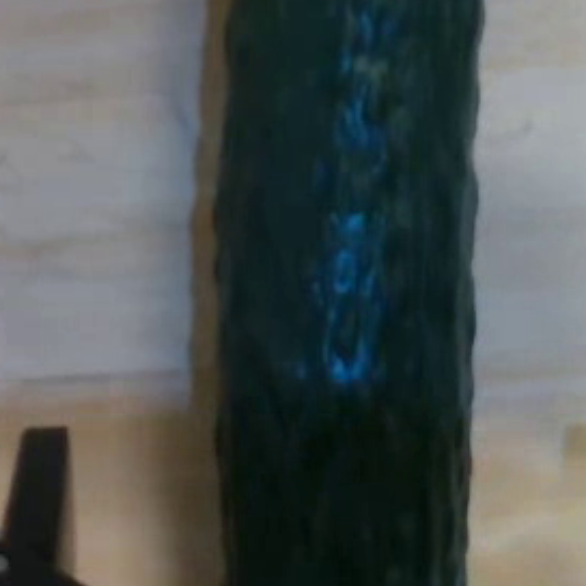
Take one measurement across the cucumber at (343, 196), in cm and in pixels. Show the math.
True size ~ 3.9 cm
Endpoints: (218, 191), (475, 203)
Apparent size = sqrt((475 - 218)**2 + (203 - 191)**2) = 257 px
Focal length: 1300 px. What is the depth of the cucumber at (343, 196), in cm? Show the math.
Depth = focal length * true size / apparent size = 1300 * 3.9 / 257 = 19.7 cm
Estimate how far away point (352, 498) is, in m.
0.185
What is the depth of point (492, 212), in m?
0.227
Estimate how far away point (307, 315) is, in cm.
18.9
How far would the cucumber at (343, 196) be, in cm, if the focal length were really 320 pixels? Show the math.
Depth = focal length * true size / apparent size = 320 * 3.9 / 257 = 4.9 cm
